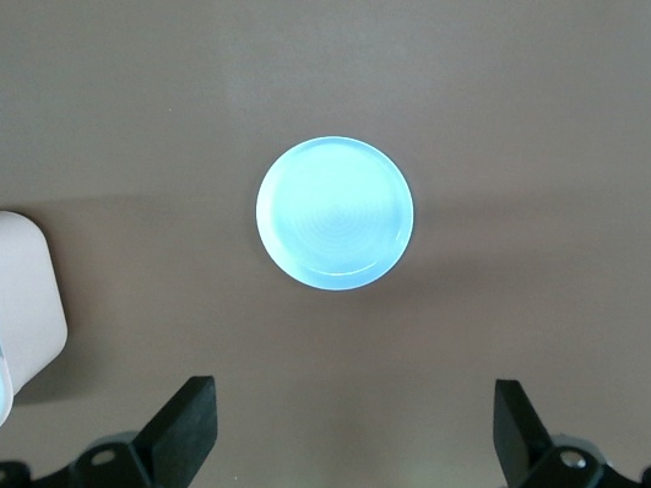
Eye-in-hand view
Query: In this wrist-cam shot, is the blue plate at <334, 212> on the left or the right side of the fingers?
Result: left
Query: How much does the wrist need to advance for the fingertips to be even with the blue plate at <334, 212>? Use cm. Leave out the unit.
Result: 41.6
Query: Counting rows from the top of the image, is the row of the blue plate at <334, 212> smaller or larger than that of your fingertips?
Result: smaller
